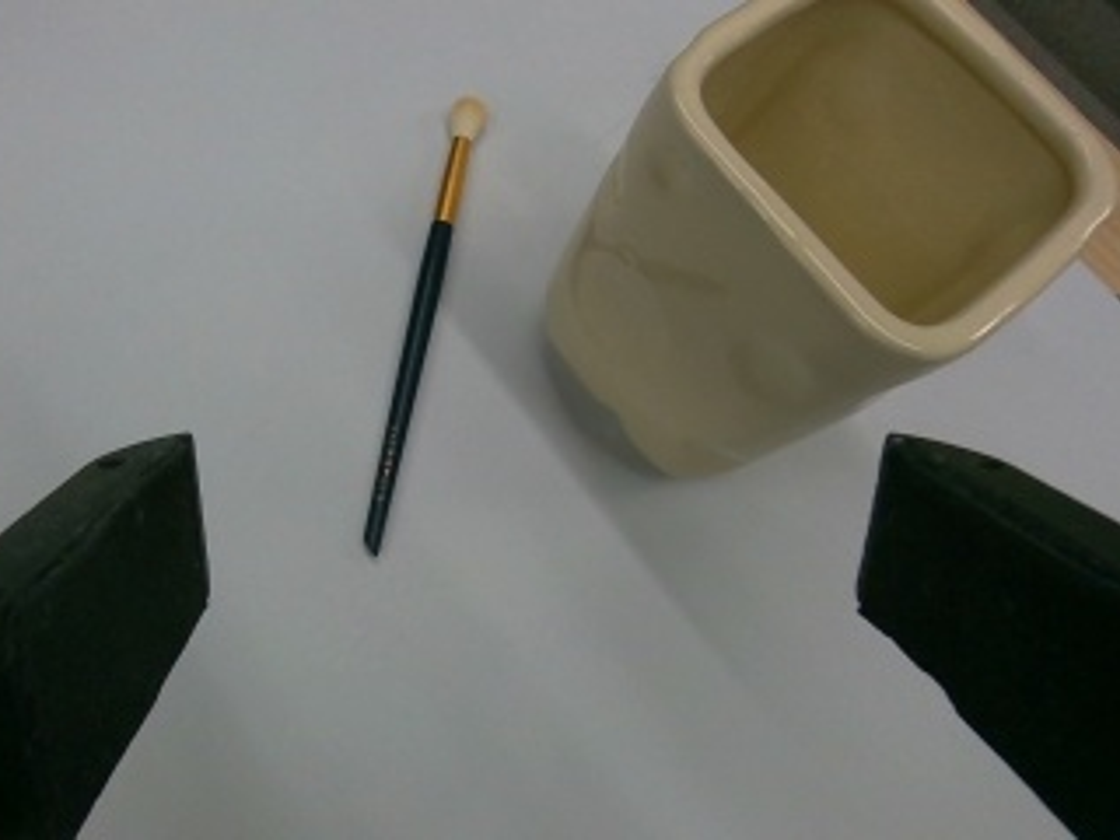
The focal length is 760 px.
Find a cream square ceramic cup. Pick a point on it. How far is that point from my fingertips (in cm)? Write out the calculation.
Where the fingertips would meet: pixel (524, 463), depth ≈ 11.2 cm
Cream square ceramic cup: pixel (855, 194), depth ≈ 20.8 cm
Ahead = object depth − fingertip depth = 20.8 − 11.2 = 9.6 cm
Right of the fingertips ≈ 9.9 cm
Down from the fingertips ≈ -6.8 cm
Total distance = √(ahead² + right² + down²) = √(9.6² + 9.9² + (-6.8)²) = 15.4 cm
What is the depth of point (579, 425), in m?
0.238
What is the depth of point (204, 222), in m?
0.240
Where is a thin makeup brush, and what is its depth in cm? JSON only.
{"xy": [467, 113], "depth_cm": 26.3}
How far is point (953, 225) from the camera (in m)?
0.188
